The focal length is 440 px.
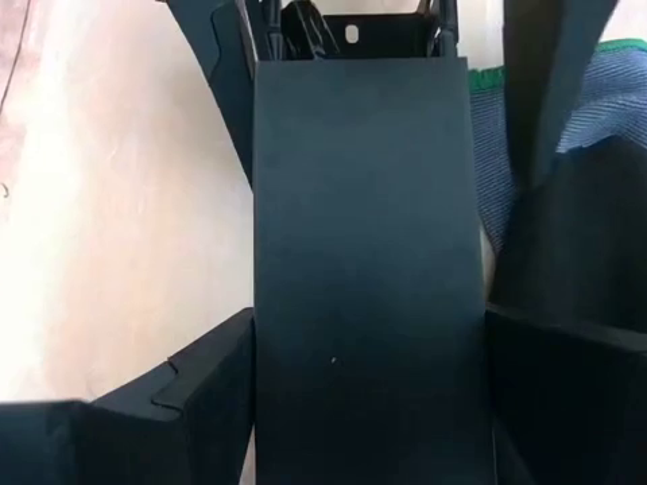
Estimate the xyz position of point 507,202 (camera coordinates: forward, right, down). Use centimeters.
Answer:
(16.2, 6.8, -1.5)

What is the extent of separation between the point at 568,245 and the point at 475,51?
0.284 ft

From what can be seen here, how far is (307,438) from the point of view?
0.289 feet

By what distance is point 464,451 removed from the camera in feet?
0.285

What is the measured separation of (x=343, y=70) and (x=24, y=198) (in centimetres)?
13.2

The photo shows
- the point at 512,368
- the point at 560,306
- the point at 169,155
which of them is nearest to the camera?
the point at 512,368

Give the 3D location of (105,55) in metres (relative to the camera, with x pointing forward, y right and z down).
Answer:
(0.172, -0.085, -0.073)

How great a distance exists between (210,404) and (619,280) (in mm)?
143

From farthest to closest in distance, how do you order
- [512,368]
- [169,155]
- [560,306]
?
[169,155]
[560,306]
[512,368]

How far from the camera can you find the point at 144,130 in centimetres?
16.8

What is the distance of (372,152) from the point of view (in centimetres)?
9.7

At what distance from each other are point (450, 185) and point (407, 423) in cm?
5.1

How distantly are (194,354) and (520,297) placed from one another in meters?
0.114

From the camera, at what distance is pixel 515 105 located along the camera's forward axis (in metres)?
0.130

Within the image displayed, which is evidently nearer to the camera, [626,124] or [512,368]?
[512,368]

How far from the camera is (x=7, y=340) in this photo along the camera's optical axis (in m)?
0.151

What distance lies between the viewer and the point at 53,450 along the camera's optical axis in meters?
0.033

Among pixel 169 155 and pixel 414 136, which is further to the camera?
pixel 169 155

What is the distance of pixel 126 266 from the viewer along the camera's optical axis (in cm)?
15.8

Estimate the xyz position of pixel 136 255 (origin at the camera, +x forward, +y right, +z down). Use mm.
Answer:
(159, -67, 5)

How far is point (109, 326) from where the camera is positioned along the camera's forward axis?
0.153 meters

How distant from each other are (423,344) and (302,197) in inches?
1.59

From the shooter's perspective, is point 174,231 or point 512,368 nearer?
point 512,368
